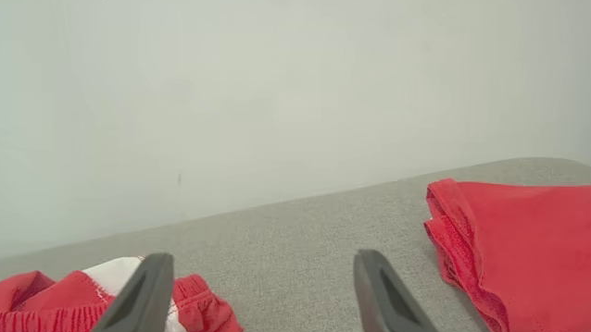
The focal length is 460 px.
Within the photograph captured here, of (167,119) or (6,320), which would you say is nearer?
(6,320)

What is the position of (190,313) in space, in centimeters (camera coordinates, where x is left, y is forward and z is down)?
(5.6, 23.1, 7.8)

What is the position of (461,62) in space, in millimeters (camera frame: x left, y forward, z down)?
(-216, 631, -131)

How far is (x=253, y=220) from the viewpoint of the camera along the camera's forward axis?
18.53 inches

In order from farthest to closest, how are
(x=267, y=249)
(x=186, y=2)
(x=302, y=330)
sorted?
(x=186, y=2), (x=267, y=249), (x=302, y=330)

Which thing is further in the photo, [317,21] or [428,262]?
[317,21]

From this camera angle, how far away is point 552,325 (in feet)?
0.769

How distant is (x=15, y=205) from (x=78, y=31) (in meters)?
0.270

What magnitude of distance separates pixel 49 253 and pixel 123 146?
19.4 cm

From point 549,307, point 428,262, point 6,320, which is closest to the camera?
point 6,320

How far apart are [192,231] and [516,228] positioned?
1.002 feet

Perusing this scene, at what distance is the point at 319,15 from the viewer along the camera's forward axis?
60.3 centimetres

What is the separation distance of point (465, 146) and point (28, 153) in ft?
2.008

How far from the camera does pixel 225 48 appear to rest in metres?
0.608

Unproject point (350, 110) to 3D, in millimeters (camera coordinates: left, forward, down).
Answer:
(-74, 641, -72)

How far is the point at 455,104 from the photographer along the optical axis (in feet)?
2.123

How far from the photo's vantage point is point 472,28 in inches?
24.35

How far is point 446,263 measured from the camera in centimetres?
31.9

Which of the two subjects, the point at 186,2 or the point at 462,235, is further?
the point at 186,2

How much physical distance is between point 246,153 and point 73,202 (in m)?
0.266

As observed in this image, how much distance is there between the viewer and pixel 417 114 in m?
0.648

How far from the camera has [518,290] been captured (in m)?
0.253

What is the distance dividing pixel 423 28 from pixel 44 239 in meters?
0.614
